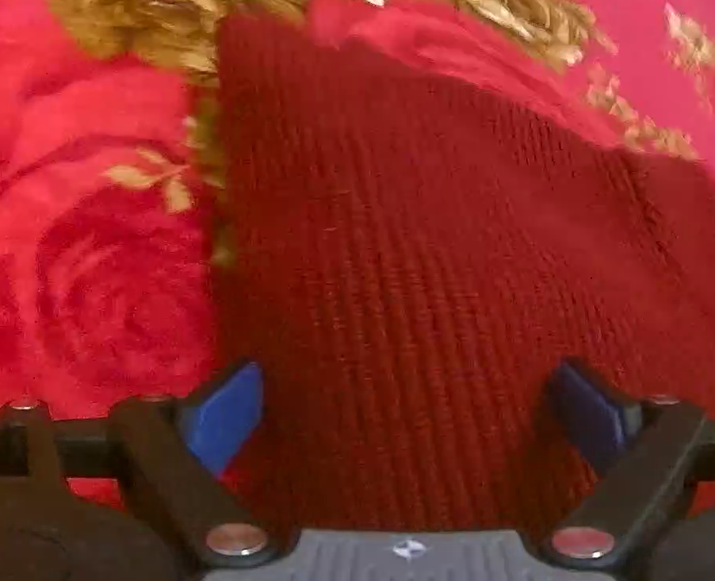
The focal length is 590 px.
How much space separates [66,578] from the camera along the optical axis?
0.054 meters

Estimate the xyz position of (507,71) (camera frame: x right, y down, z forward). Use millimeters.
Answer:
(109, -159, 406)

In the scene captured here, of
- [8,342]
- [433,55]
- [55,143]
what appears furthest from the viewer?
[433,55]

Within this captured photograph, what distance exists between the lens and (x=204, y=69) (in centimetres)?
27.9

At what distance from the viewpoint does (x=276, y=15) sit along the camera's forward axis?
32.5 cm

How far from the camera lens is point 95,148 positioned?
0.761 feet

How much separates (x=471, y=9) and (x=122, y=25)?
0.920 ft

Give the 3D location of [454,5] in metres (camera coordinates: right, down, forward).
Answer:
(0.073, -0.219, 0.420)

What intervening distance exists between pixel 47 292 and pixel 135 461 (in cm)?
14.3

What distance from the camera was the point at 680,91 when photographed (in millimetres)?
567

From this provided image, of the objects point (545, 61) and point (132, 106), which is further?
point (545, 61)

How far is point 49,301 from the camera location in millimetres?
197

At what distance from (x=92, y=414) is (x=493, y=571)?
0.166 meters

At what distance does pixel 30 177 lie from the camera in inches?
8.38

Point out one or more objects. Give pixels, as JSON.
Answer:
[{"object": "dark red knitted garment", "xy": [428, 235]}]

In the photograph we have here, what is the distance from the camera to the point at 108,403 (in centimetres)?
19.2

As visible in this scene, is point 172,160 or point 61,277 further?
point 172,160

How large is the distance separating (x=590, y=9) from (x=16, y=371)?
2.041 ft
